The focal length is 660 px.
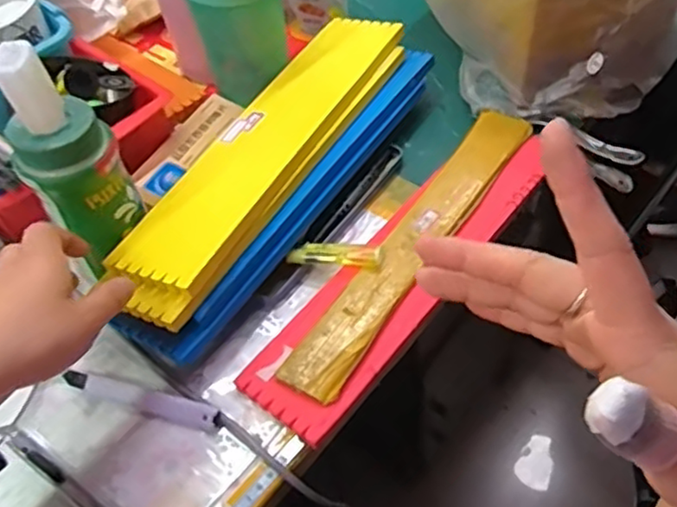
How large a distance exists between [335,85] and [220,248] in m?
0.195

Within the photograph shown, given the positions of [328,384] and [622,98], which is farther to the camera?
[622,98]

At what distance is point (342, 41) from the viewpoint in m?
0.634

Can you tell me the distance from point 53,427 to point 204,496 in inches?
4.90

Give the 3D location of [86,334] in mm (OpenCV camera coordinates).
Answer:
(-143, 47, 396)

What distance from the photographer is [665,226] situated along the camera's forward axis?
1.280 metres

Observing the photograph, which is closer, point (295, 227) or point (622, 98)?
point (295, 227)

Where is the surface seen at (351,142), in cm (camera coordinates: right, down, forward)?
(1.3, -9.6, 56.8)

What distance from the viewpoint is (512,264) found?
255mm

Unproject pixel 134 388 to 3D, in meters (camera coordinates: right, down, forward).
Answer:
(-0.144, 0.097, 0.489)

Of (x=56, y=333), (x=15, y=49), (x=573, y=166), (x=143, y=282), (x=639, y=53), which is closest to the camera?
(x=573, y=166)

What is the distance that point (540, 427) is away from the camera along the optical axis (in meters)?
1.188

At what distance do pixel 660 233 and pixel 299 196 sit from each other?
1.018 meters

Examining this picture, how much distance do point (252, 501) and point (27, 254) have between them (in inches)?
8.20

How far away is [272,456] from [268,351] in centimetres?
7.5

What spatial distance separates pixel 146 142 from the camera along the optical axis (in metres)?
0.596

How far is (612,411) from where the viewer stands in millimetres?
176

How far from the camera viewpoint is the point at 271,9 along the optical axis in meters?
0.584

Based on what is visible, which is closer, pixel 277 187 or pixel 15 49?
pixel 15 49

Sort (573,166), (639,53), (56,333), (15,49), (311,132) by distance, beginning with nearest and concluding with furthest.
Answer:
1. (573,166)
2. (56,333)
3. (15,49)
4. (311,132)
5. (639,53)

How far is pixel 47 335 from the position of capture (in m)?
0.375

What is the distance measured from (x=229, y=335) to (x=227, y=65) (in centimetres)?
27.4

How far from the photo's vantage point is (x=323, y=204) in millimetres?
550
